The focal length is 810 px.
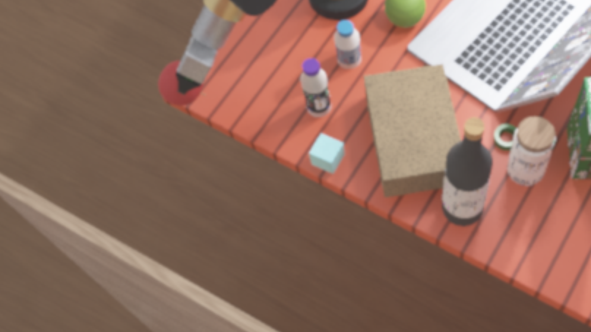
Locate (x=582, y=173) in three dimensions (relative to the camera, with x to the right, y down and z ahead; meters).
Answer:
(0.518, 0.012, 1.410)

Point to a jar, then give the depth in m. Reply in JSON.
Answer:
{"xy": [530, 151], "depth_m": 1.327}

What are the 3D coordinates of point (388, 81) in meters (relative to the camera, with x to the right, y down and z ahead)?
(0.171, -0.157, 1.491)

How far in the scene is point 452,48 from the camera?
5.180 feet

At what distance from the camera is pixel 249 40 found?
165.9cm

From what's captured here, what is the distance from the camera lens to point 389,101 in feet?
4.828

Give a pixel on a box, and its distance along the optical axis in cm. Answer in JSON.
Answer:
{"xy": [411, 127], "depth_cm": 144.2}

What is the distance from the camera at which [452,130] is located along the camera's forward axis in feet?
4.688

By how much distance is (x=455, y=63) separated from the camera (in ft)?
5.129

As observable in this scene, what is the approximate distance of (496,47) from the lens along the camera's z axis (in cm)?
156.7

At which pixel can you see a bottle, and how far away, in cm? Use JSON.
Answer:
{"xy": [467, 176], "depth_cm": 125.2}

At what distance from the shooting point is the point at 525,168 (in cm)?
138.0

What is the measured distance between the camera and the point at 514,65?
1.544 meters
